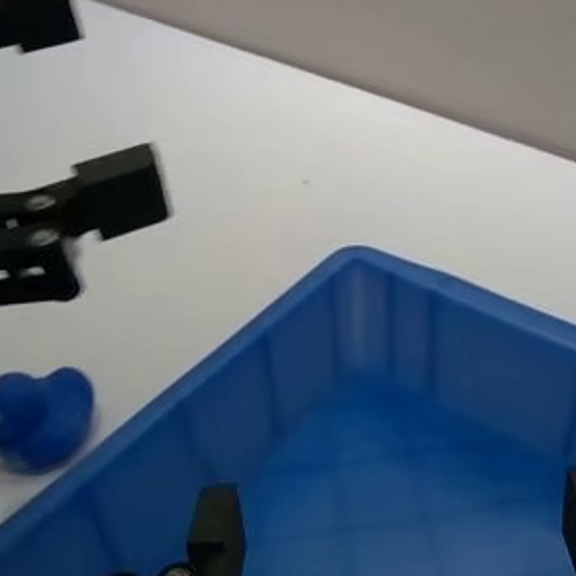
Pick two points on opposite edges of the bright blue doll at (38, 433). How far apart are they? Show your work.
Physical size ~ 4.5 cm
Edge pixels: (32, 376), (42, 472)
Size in the image = sqrt((42 - 32)**2 + (472 - 376)**2) = 97 px
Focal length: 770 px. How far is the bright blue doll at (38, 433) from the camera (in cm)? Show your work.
Distance from the camera = focal length * physical size / size in the image = 770 * 4.5 / 97 = 35.7 cm
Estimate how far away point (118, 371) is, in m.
0.406
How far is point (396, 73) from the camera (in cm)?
63.7
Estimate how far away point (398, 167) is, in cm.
56.1
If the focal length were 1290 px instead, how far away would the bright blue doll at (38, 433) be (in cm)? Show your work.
Distance from the camera = focal length * physical size / size in the image = 1290 * 4.5 / 97 = 59.8 cm
